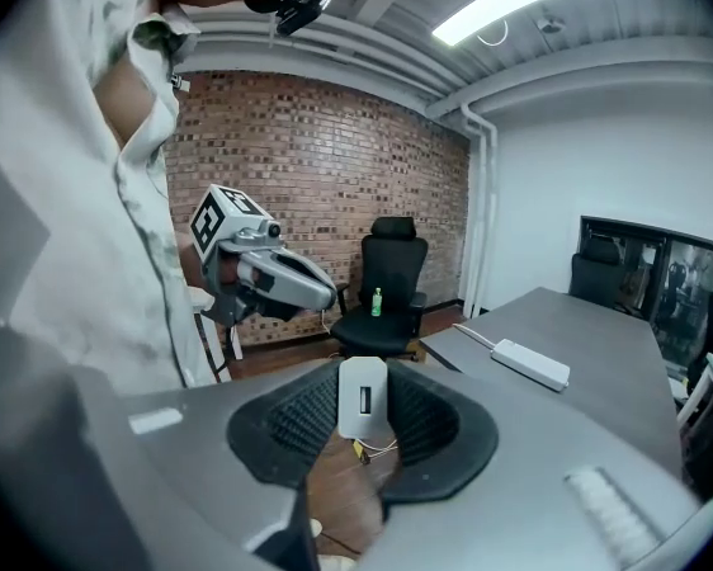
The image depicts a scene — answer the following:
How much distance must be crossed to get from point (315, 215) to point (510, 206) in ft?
6.156

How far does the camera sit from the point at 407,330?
1155 mm

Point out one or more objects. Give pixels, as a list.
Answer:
- charger (363, 397)

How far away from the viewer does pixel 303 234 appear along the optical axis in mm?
1369

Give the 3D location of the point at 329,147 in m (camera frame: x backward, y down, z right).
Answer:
(-1.235, -1.038, -0.215)

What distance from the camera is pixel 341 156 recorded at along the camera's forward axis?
1294mm

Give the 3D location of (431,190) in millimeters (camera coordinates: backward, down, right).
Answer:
(-1730, -957, 771)

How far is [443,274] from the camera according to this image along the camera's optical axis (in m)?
2.124

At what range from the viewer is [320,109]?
1104 mm

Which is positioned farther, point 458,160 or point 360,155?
point 458,160

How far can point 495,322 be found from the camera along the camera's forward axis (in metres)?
0.609

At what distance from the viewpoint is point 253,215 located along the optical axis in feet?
0.630

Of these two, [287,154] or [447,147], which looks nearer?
[287,154]

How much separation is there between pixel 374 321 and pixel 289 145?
1.370 m

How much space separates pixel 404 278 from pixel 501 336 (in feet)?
2.577

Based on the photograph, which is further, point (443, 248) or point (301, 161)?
point (443, 248)

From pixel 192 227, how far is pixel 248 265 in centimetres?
9.6

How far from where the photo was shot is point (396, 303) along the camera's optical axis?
4.311ft
